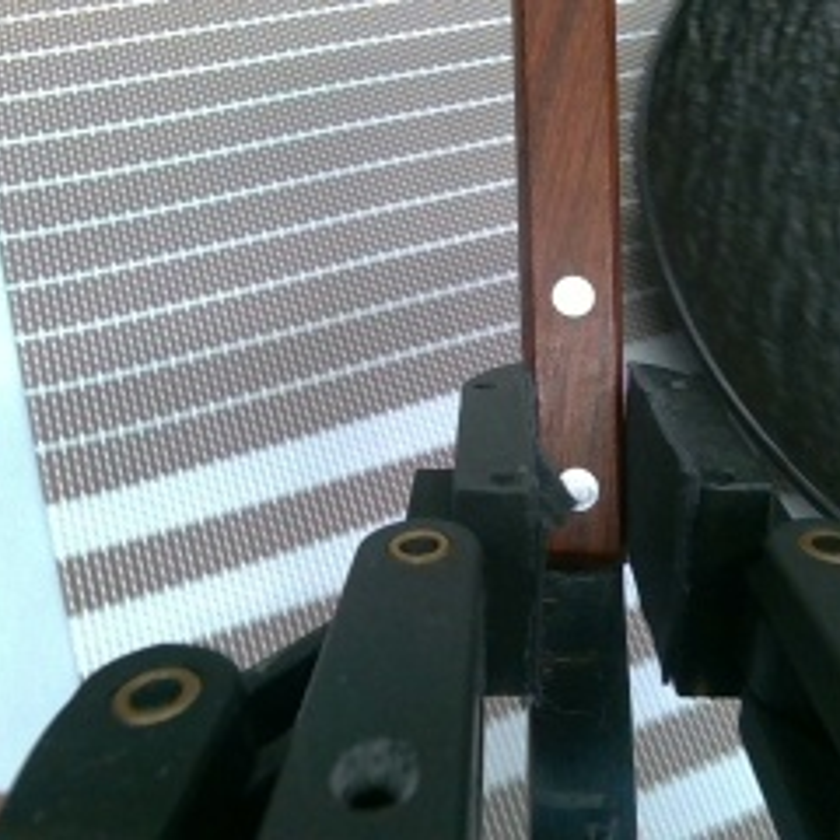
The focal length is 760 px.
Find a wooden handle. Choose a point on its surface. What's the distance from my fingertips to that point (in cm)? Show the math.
Where the fingertips would meet: at (568, 433), depth ≈ 11.2 cm
Wooden handle: at (565, 246), depth ≈ 9.6 cm
Ahead = object depth - fingertip depth = 9.6 - 11.2 = -1.6 cm
Right of the fingertips ≈ -0.2 cm
Down from the fingertips ≈ -2.4 cm
Straight-line distance = sqrt(ahead^2 + right^2 + down^2) = sqrt((-1.6)^2 + (-0.2)^2 + (-2.4)^2) = 2.9 cm
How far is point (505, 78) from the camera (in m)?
0.202
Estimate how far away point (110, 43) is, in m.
0.189
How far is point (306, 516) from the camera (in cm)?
15.7
